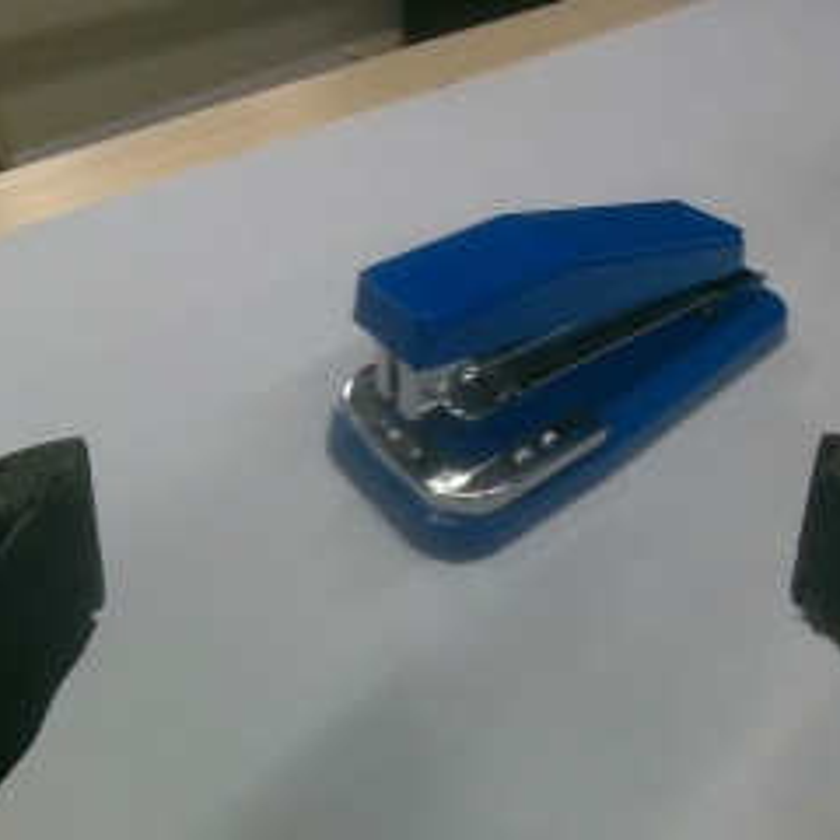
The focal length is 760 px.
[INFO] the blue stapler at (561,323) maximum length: 12 centimeters
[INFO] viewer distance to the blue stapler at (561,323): 17 centimeters
